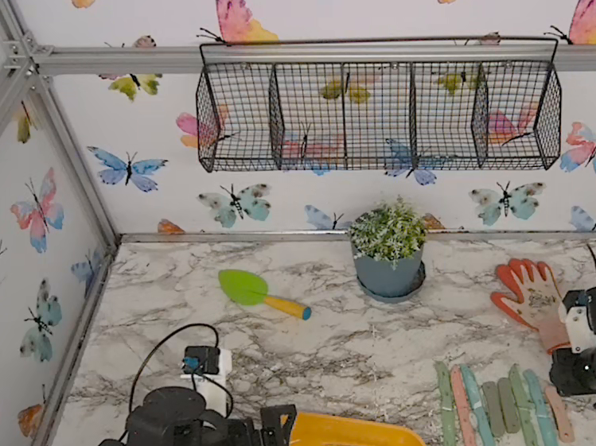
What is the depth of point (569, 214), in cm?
124.6
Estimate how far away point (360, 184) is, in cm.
119.6
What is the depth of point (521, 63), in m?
0.943
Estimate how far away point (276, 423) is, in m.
0.661
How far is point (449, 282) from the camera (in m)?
1.160
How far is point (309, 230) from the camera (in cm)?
127.6
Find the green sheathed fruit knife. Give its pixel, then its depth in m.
(443, 367), 1.037 m
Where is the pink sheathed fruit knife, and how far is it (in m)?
(459, 389), 1.002 m
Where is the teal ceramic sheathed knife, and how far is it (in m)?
(473, 392), 1.002 m
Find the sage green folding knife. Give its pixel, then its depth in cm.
(490, 395), 100.1 cm
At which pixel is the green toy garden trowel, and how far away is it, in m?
(247, 288), 1.155 m
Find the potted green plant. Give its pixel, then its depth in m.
(388, 239), 1.012 m
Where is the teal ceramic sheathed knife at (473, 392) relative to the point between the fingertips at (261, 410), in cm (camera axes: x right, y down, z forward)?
31.1, 1.7, 24.6
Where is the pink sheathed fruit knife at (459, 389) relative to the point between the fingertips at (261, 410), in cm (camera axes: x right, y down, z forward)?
28.8, 1.3, 24.6
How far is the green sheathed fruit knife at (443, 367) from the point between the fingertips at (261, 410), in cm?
38.7
